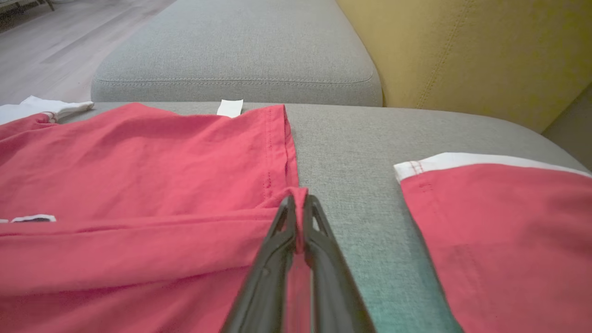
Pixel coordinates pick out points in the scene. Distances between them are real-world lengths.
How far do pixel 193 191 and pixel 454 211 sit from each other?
0.536 feet

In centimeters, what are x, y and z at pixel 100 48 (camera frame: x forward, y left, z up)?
(130.7, 117.7, 81.6)

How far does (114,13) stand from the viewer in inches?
70.70

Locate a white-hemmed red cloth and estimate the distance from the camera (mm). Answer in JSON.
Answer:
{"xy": [500, 231], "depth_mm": 112}

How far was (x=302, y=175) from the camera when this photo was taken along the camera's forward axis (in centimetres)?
17.7

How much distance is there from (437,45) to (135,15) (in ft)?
7.84

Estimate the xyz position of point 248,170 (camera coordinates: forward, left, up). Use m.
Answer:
(0.171, 0.036, 0.011)

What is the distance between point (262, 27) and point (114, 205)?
1.565 ft

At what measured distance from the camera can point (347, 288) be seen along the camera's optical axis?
2.37 inches

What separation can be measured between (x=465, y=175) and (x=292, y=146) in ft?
0.42

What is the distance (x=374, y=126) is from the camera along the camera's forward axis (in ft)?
0.79

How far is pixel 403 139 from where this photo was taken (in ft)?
0.74

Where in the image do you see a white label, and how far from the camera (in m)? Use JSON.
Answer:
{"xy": [231, 107], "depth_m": 0.256}

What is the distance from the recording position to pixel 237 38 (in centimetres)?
43.0

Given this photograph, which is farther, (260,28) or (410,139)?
(260,28)

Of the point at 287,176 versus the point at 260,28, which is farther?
the point at 260,28

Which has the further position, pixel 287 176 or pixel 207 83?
pixel 207 83

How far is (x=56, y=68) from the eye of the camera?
3.755 feet

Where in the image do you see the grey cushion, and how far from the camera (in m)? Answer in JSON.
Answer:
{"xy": [360, 148], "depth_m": 0.208}

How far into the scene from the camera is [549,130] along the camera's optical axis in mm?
406
